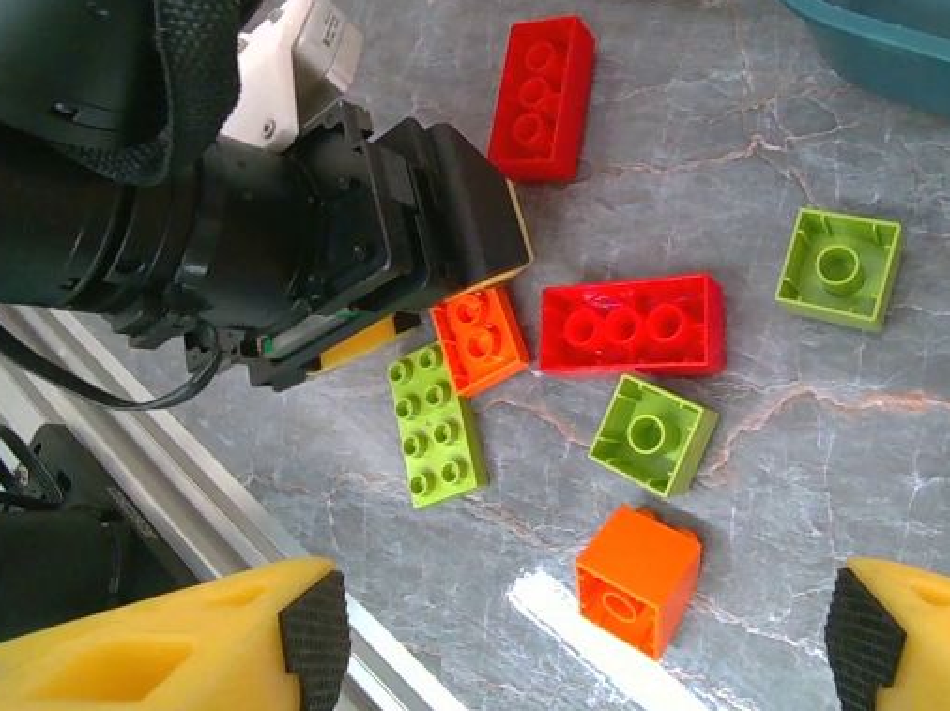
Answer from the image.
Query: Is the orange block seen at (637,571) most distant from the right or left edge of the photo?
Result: left
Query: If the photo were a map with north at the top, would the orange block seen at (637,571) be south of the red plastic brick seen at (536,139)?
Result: yes
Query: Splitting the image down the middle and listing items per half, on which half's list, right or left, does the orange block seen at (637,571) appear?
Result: right
